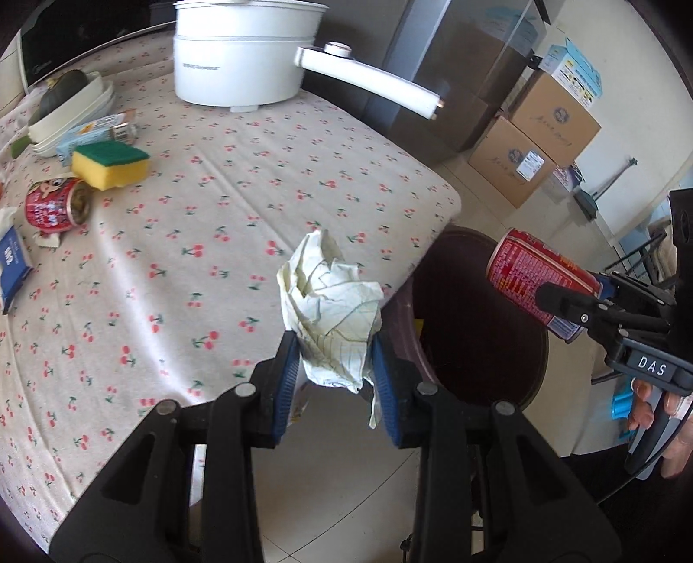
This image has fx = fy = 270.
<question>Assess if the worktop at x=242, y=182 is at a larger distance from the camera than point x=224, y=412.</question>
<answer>yep</answer>
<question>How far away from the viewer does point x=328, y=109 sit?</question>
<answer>It's 14.9 in away.</answer>
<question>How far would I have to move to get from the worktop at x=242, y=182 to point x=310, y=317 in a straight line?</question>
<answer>About 7.5 in.</answer>
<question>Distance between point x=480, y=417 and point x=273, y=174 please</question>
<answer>Around 10.5 in.</answer>
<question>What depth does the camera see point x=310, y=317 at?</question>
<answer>Approximately 4.3 in.</answer>
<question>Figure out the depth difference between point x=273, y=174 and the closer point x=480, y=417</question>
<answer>Point x=273, y=174 sits 7.6 in further back.</answer>
